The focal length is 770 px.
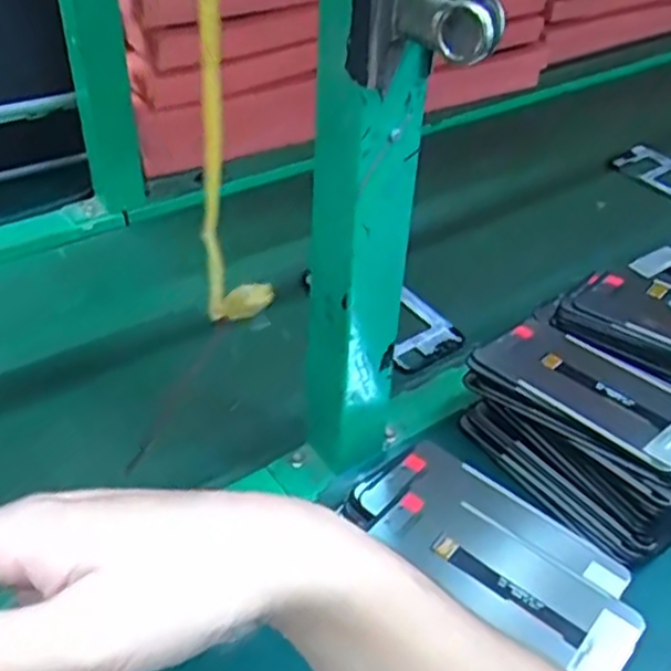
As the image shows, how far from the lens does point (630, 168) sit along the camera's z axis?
0.923 m

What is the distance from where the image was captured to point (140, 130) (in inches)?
30.17

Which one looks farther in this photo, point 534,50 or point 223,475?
point 534,50

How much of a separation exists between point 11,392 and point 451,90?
2.913ft

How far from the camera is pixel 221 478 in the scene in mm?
602

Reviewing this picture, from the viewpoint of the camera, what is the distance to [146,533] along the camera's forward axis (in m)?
0.255

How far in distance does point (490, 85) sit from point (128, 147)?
0.631 m

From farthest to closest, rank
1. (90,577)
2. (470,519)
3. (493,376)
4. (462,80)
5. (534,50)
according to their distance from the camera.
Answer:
(462,80) → (534,50) → (493,376) → (470,519) → (90,577)

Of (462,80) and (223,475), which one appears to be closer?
(223,475)

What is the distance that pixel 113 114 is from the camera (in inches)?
28.91

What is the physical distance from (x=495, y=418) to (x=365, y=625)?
0.327 meters

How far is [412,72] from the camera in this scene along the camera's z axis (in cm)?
35.9

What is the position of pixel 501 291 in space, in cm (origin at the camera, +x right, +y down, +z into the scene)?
(23.9, -6.4, 110.2)

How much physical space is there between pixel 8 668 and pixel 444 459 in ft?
1.093

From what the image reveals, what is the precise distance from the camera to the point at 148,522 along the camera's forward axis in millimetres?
258

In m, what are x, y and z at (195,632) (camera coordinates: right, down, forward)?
(-0.044, 0.093, 0.247)

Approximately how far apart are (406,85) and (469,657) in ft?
0.819

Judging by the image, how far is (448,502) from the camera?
0.493 metres

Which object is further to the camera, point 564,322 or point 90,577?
point 564,322

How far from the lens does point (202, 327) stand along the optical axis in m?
0.642

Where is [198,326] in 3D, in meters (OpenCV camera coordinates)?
(-0.113, -0.008, 0.640)

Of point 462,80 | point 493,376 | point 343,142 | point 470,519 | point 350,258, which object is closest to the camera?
point 343,142

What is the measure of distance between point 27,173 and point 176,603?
68.4cm
